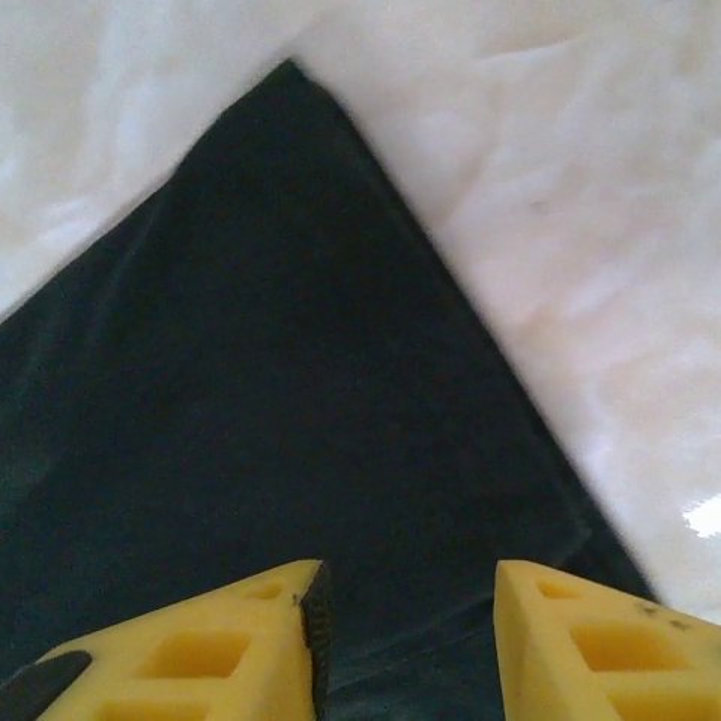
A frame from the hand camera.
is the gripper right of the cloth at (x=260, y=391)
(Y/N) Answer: Y
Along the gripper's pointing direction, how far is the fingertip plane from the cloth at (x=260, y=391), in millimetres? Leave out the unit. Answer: 77
